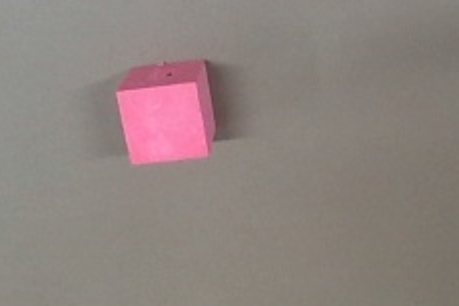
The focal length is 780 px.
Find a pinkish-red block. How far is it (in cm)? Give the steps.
Pixel: (164, 99)
Endpoints: (160, 64), (172, 161)
Span in the image = √((172 − 160)² + (161 − 64)²) = 98 px
Real span ≈ 7.7 cm
Distance = focal length × real span / span in the image = 780 × 7.7 / 98 = 61.3 cm
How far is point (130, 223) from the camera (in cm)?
66.1
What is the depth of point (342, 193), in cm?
64.9
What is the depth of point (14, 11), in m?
0.606
